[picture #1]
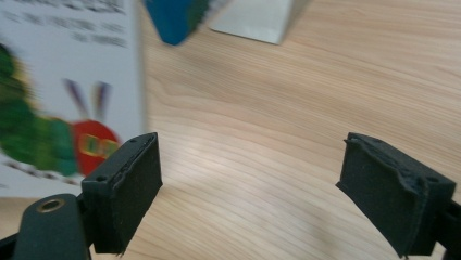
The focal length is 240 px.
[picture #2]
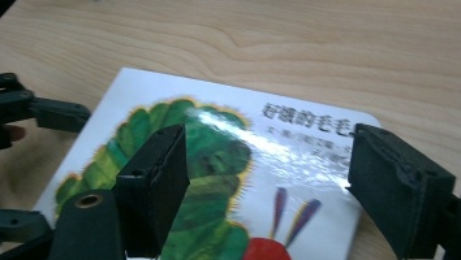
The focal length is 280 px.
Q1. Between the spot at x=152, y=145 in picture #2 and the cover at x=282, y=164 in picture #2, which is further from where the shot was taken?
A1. The cover at x=282, y=164 in picture #2

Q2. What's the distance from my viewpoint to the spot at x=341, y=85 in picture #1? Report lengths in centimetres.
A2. About 18.5 cm

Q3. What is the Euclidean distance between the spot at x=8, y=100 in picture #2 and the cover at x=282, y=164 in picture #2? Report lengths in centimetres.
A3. About 18.6 cm

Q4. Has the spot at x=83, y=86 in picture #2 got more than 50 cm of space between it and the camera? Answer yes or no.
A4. No

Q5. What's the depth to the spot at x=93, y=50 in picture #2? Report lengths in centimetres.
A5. About 27.7 cm

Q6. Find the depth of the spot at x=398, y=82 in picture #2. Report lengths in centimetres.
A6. About 13.2 cm

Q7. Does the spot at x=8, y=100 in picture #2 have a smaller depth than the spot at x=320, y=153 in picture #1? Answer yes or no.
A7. No

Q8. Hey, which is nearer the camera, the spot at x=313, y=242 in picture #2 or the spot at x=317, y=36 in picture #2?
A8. The spot at x=313, y=242 in picture #2

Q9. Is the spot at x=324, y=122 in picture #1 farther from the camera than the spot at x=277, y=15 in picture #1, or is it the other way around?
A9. The spot at x=277, y=15 in picture #1

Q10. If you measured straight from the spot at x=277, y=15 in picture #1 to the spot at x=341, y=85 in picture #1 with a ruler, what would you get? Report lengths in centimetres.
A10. About 11.2 cm

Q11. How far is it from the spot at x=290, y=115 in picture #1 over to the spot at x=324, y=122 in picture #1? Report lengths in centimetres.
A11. About 2.4 cm

